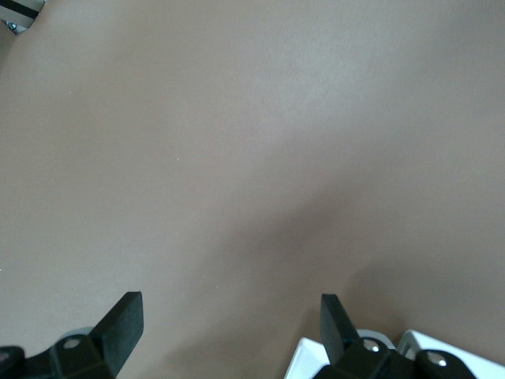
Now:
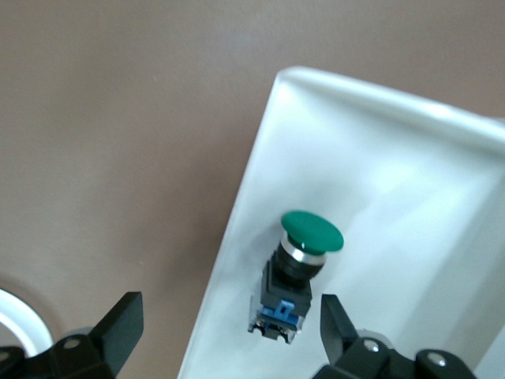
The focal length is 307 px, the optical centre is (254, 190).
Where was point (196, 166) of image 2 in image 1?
[244, 341]
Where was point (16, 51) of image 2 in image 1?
[136, 265]
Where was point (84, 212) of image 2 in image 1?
[166, 361]
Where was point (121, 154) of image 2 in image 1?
[193, 329]
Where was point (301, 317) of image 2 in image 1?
out of view
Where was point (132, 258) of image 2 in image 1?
out of view
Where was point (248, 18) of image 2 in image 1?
[281, 258]
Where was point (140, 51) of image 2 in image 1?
[211, 271]
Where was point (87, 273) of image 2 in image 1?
out of view
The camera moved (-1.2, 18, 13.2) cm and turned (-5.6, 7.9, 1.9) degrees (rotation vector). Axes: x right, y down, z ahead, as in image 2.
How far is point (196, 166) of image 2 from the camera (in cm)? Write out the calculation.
Same point in image 1: (244, 341)
Lens distortion: small
Corrected for the turn = (244, 341) rotated by (5.6, -7.9, -1.9) degrees = (207, 308)
Shift in y = 308 − 166 = 142 px
Pixels from centre = 308 − 190 = 118 px
Depth = (focal length × move down − pixels from centre × move ahead) / shift = (307 × 18 − 118 × 13.2) / 142 = (5526 − 1557.6) / 142 = 3968.4 / 142 = 27.9 cm
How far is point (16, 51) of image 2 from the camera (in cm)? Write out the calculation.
Same point in image 1: (136, 265)
Lens distortion: small
Corrected for the turn = (136, 265) rotated by (5.6, -7.9, -1.9) degrees = (90, 242)
Shift in y = 242 − 51 = 191 px
Pixels from centre = 242 − 190 = 52 px
Depth = (focal length × move down − pixels from centre × move ahead) / shift = (307 × 18 − 52 × 13.2) / 191 = (5526 − 686.4) / 191 = 4839.6 / 191 = 25.3 cm
